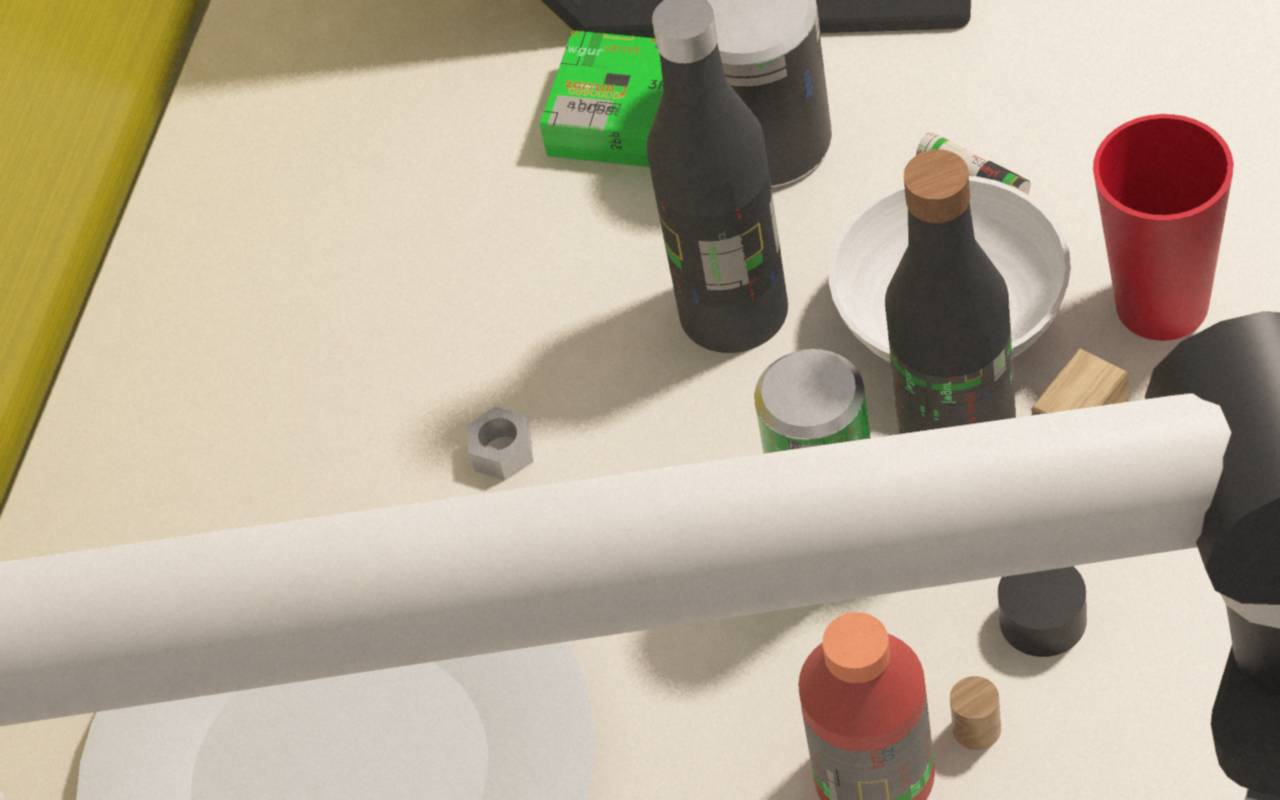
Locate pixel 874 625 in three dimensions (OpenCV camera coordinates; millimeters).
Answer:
(107, 103, 1424)

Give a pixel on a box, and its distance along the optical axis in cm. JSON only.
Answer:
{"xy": [603, 99], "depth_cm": 176.4}

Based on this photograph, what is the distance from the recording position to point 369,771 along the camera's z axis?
1552 millimetres

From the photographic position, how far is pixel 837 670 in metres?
1.419

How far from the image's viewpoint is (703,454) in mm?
1645

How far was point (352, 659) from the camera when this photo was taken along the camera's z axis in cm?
107.5

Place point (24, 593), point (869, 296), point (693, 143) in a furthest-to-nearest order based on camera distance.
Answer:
point (869, 296) > point (693, 143) > point (24, 593)

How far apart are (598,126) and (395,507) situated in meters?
0.692

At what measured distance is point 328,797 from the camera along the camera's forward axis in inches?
60.87

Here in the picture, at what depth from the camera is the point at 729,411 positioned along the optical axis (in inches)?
65.33

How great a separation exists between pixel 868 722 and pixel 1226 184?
343 millimetres

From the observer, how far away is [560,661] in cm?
156.3

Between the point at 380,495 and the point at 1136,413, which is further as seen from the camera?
the point at 380,495

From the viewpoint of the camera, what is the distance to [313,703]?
158.0cm

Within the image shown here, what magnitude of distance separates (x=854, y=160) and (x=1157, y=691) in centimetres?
38.1

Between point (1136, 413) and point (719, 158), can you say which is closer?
point (1136, 413)

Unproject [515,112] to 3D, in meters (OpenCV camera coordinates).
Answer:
(-0.072, -0.166, 1.807)

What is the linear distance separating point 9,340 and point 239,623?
0.676 meters
